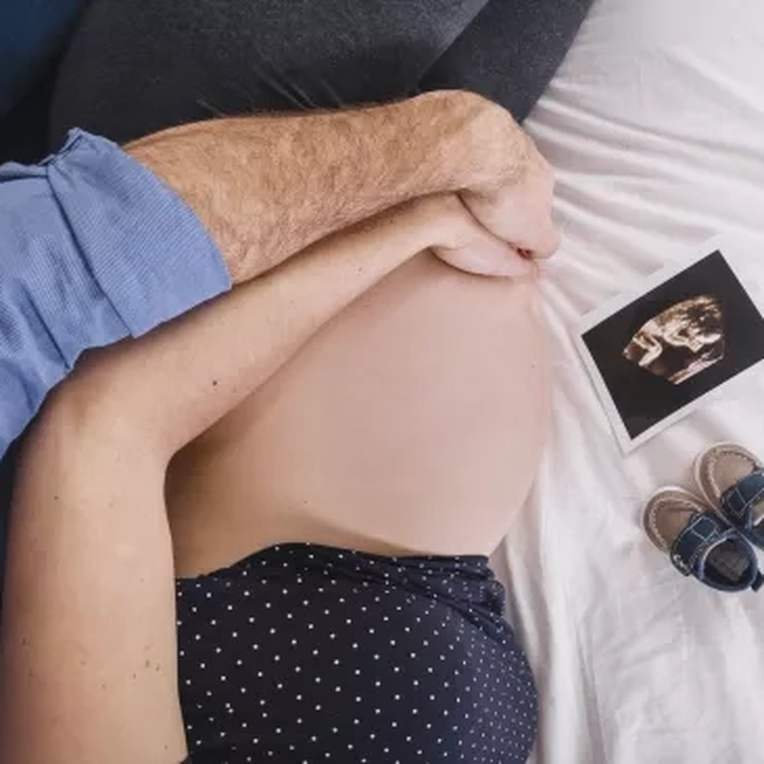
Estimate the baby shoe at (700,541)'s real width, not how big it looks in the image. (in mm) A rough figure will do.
43
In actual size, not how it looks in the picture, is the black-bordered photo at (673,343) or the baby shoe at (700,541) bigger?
black-bordered photo
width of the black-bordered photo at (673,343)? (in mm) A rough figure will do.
89
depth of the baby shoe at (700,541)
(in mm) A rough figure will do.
959
